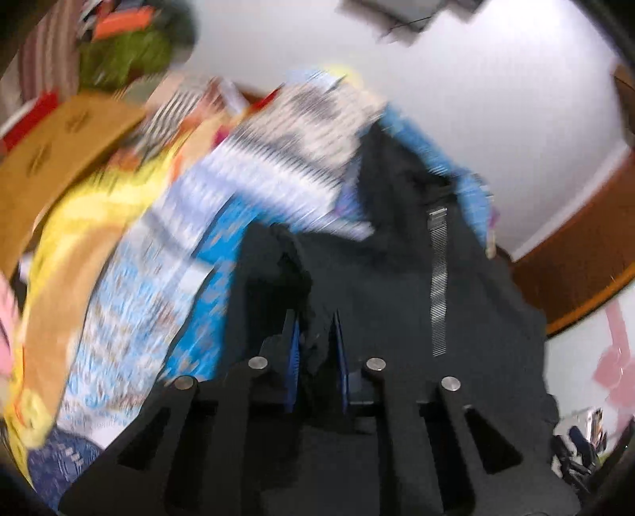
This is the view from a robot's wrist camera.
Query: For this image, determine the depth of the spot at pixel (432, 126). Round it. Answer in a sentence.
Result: Its depth is about 117 centimetres.
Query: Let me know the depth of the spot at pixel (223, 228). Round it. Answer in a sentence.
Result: The camera is 30 centimetres from the spot at pixel (223, 228).
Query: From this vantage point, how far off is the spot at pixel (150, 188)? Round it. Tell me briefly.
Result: Approximately 25 centimetres.
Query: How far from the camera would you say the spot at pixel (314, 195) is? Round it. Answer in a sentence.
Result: The camera is 39 centimetres from the spot at pixel (314, 195).
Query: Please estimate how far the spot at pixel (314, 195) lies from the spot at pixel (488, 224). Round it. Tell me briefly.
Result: Just about 64 centimetres.
